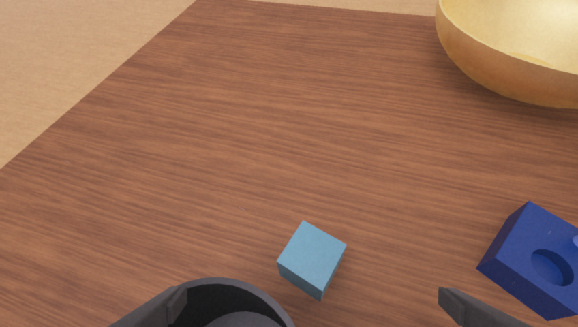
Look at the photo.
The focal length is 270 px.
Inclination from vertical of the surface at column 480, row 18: 49 deg
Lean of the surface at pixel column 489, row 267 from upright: 0 deg
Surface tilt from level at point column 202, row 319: 90 deg
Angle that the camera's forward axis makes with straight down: 37 deg
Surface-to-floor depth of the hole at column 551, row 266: 0.9 centimeters
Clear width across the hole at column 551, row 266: 2.3 centimeters
